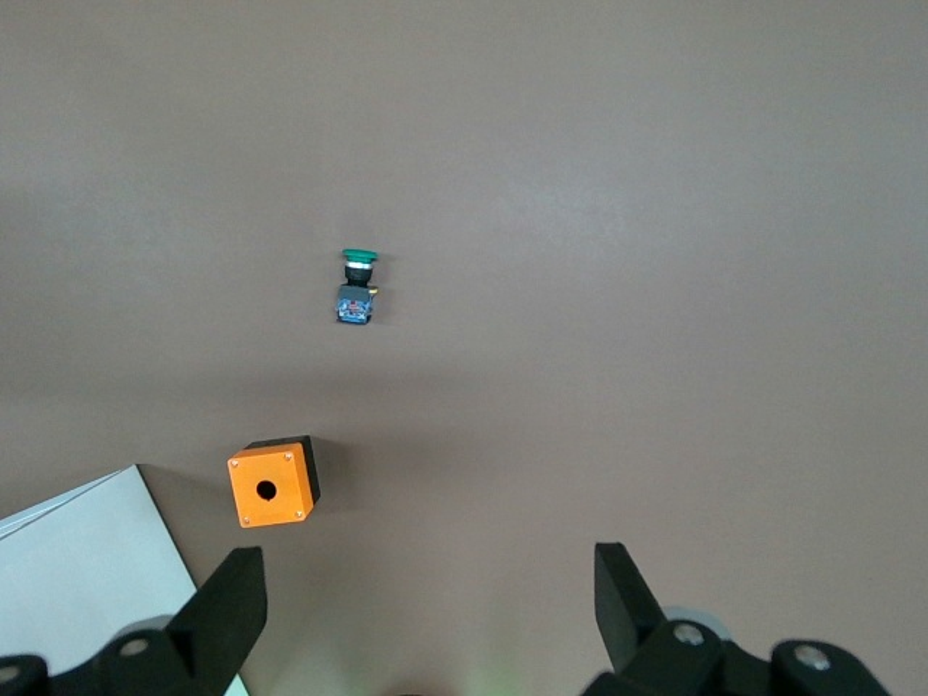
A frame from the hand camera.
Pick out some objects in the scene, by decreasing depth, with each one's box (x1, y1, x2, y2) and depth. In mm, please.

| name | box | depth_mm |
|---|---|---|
| orange box | [228, 435, 320, 528] | 592 |
| white paper | [0, 467, 196, 674] | 538 |

